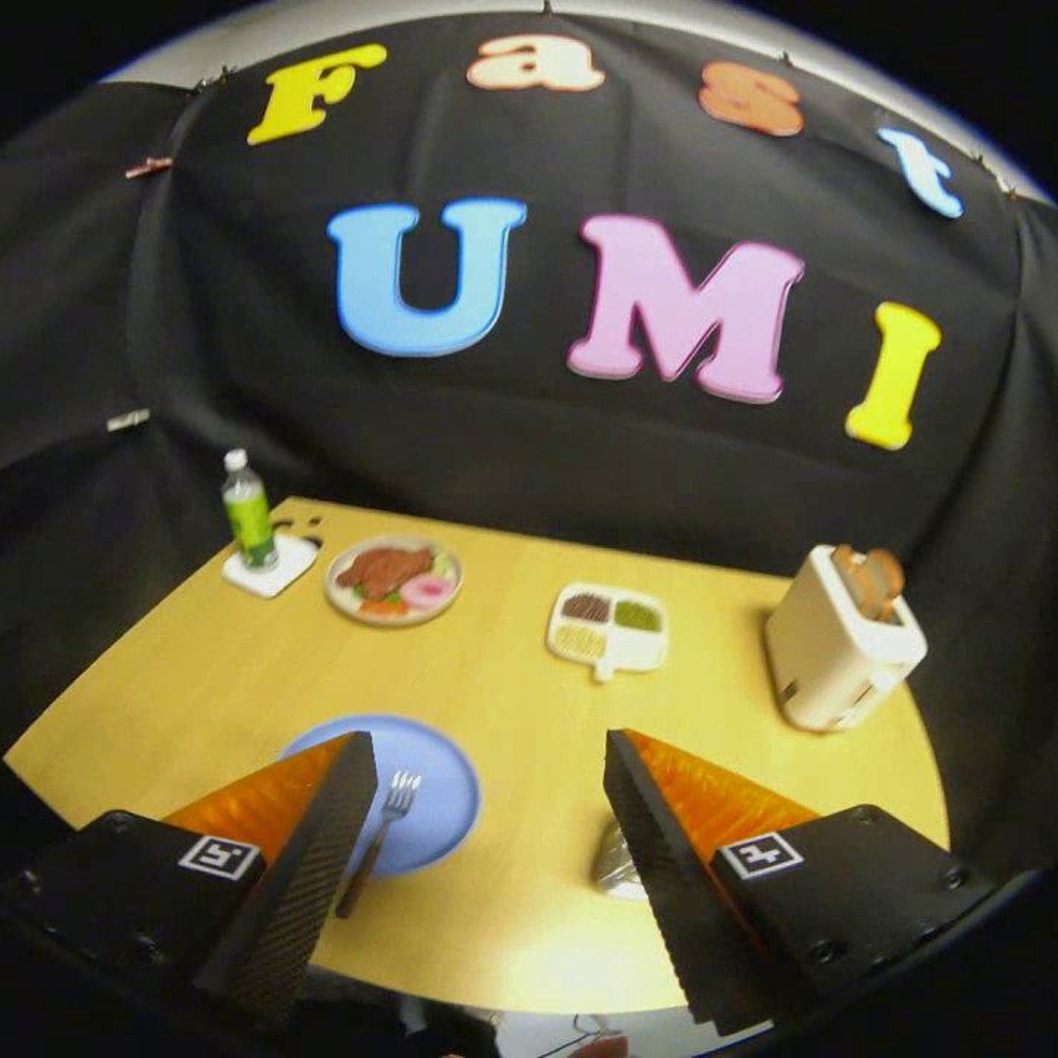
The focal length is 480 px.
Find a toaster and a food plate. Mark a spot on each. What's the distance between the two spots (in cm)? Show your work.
Toaster: pixel (839, 639), depth ≈ 42.3 cm
Food plate: pixel (396, 579), depth ≈ 69.8 cm
Offset across the image ≈ 52.8 cm
Depth offset = 69.8 - 42.3 = 27.5 cm
Total distance = √(offset across the image² + depth offset²) = √(52.8² + 27.5²) = 59.5 cm
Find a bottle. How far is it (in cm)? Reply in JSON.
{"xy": [246, 512], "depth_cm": 65.3}
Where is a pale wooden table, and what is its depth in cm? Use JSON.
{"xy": [506, 704], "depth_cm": 52.3}
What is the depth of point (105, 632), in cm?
82.1
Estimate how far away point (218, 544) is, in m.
1.051
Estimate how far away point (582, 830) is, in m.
0.371
